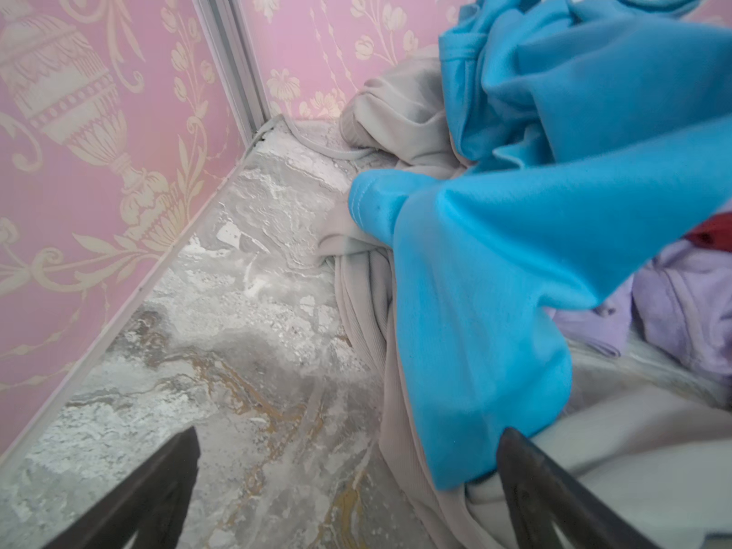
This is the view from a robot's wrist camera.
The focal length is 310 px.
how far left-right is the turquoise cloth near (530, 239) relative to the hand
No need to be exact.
64 millimetres right
